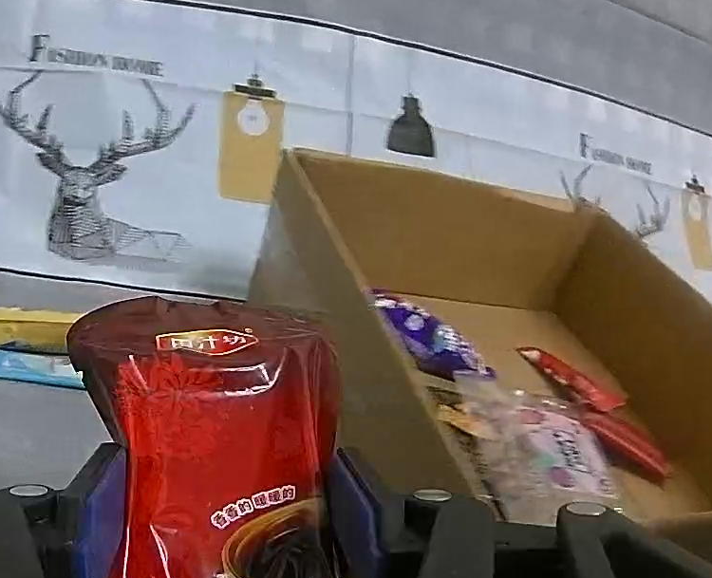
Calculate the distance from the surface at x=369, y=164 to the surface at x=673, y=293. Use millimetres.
253 millimetres
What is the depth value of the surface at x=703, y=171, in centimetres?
Looks like 92.4 centimetres.
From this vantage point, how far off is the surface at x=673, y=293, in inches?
Depth: 19.8 inches.
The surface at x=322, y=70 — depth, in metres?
Approximately 0.704 metres.
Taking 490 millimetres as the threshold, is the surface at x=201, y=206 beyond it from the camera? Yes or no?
yes
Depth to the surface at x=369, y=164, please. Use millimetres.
That's 510 millimetres.
